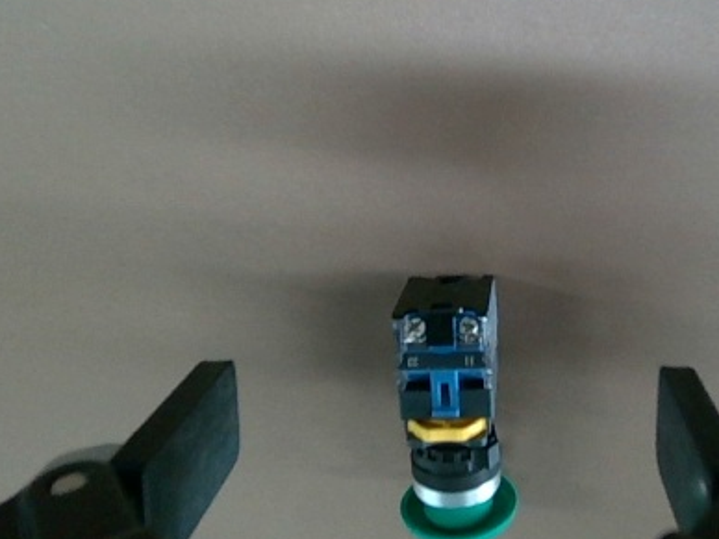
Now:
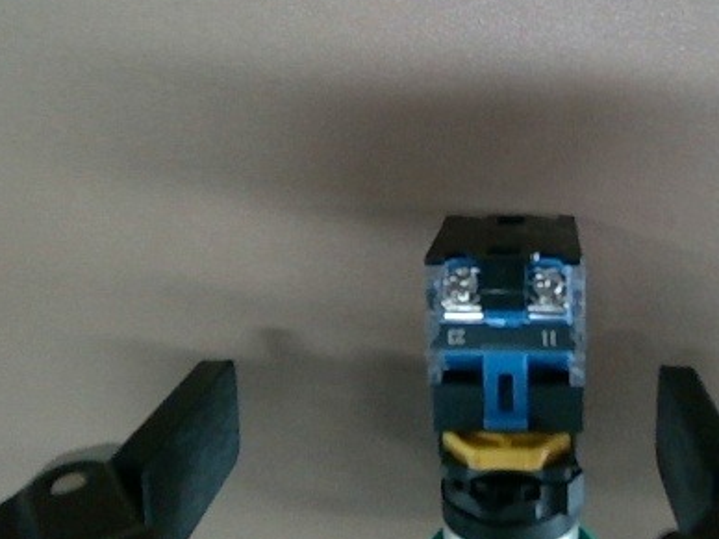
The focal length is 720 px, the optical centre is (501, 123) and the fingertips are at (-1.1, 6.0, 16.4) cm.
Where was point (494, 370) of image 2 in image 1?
[438, 381]
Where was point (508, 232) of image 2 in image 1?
[446, 290]
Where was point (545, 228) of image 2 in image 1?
[470, 287]
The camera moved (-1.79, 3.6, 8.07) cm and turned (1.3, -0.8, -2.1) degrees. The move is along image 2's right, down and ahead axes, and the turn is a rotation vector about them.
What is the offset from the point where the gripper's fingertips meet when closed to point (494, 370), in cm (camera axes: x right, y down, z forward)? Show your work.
Same point in image 1: (438, 381)
Lens distortion: small
Without the rotation = (438, 381) rotated by (-1.3, 0.8, 2.1) degrees = (438, 397)
Shift in x = 438 − 494 = -56 px
Pixels from centre = 438 − 501 = -63 px
Depth = (focal length × move right − pixels from centre × move ahead) / shift = (720 × (-1.79) − (-63) × 8.07) / (-56) = (-1288.8 − (-508.41)) / (-56) = -780.39 / (-56) = 13.9 cm
Right of the camera = (x − centre x) × depth / focal length = (494 − 501) × 13.9 / 720 = -0.1 cm
Down from the camera = (y − centre y) × depth / focal length = (370 − 123) × 13.9 / 720 = 4.8 cm
Offset = (right, down, depth) − fingertips = (-0.1, 4.8, 13.9) − (-1.1, 6.0, 16.4) = (1.0, -1.2, -2.5) cm
Is that point where the fingertips would close? maybe
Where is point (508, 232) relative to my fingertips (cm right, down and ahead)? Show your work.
Same point in image 1: (446, 290)
Lens distortion: small
Without the rotation = (446, 290) rotated by (-1.3, 0.8, 2.1) degrees = (449, 305)
Shift in y = 305 − 232 = 73 px
Pixels from centre = 305 − 123 = 182 px
Depth = (focal length × move down − pixels from centre × move ahead) / shift = (720 × 3.6 − 182 × 8.07) / 73 = (2592 − 1468.74) / 73 = 1123.26 / 73 = 15.4 cm
Right of the camera = (x − centre x) × depth / focal length = (508 − 501) × 15.4 / 720 = 0.1 cm
Down from the camera = (y − centre y) × depth / focal length = (232 − 123) × 15.4 / 720 = 2.3 cm
Offset = (right, down, depth) − fingertips = (0.1, 2.3, 15.4) − (-1.1, 6.0, 16.4) = (1.2, -3.7, -1.0) cm
Is that point where the fingertips would close? no
